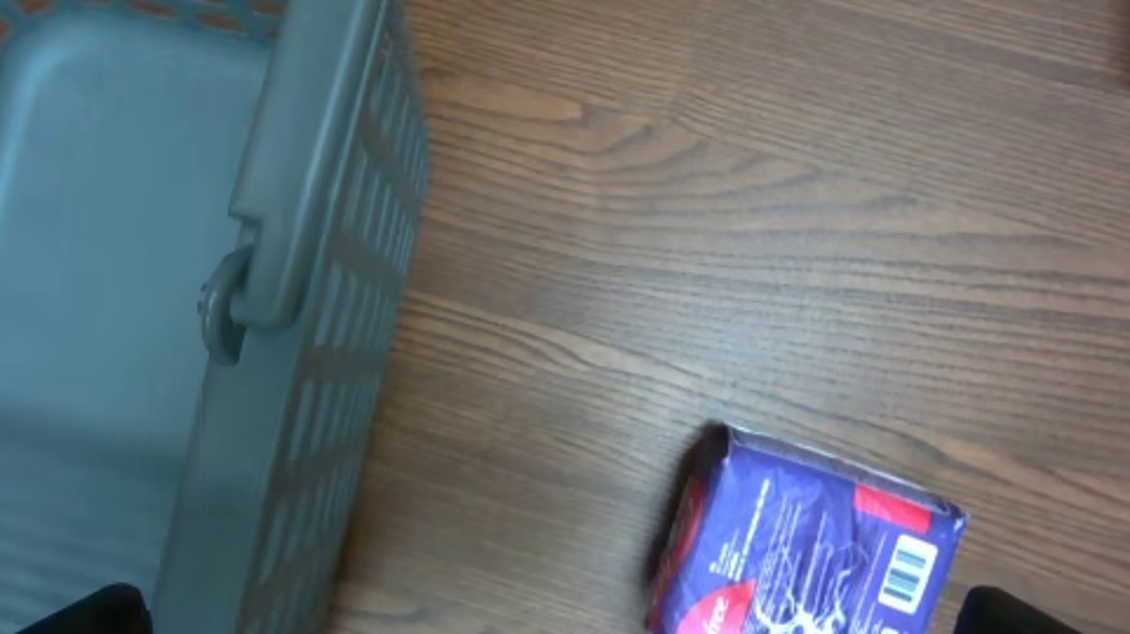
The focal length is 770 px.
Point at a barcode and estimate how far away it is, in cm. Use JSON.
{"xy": [915, 555], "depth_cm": 34.7}
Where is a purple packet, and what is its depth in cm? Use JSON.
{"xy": [814, 543], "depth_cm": 34.7}
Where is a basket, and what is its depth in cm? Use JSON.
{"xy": [69, 95], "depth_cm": 41.8}
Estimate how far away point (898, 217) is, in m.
0.409
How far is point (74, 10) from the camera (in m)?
0.401
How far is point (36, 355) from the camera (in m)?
0.414
